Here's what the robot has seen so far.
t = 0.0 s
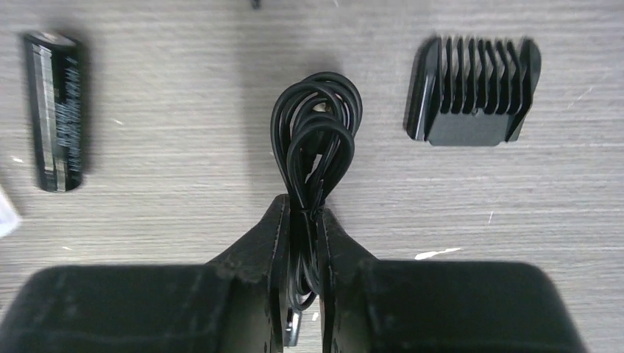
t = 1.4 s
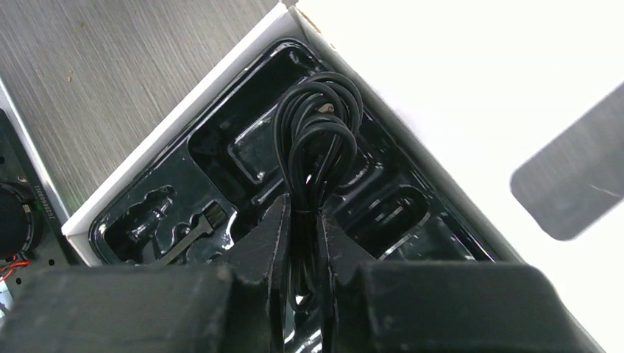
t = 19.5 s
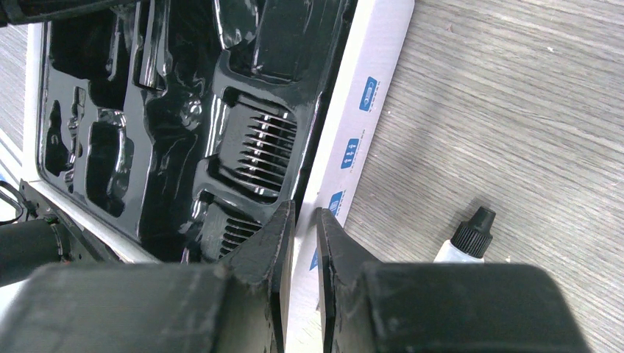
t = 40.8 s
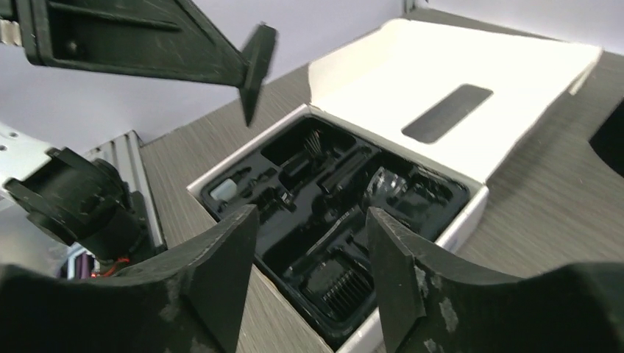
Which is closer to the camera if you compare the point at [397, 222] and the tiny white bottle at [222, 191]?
The point at [397, 222].
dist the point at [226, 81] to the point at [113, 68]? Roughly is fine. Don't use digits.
Five centimetres.
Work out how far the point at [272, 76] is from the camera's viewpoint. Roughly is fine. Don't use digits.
Seventy-three centimetres.
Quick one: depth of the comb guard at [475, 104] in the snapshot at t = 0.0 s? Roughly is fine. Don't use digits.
Thirteen centimetres.
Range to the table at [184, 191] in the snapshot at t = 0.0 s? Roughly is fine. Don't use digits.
Sixteen centimetres.
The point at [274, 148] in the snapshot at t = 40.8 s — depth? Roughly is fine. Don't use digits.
Forty-four centimetres.
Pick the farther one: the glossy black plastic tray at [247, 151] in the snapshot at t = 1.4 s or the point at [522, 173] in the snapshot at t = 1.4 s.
The glossy black plastic tray at [247, 151] in the snapshot at t = 1.4 s.
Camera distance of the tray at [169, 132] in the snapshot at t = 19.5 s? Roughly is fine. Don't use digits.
Twenty-one centimetres.
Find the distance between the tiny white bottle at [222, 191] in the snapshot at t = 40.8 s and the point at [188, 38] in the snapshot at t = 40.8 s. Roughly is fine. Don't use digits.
Twenty-six centimetres.
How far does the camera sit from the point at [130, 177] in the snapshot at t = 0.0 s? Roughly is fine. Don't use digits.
Sixteen centimetres.
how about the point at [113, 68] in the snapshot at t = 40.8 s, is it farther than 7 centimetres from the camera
Yes.
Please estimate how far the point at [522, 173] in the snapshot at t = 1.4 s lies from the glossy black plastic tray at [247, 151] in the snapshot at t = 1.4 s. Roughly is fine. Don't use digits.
Sixteen centimetres.
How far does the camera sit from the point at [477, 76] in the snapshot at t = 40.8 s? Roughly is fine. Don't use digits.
Forty-four centimetres.
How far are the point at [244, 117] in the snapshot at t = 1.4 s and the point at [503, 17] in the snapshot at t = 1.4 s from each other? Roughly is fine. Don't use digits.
Sixteen centimetres.
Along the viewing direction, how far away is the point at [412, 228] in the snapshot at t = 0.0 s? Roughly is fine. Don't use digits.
Eighteen centimetres.
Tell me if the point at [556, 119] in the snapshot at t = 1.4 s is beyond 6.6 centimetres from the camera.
Yes.
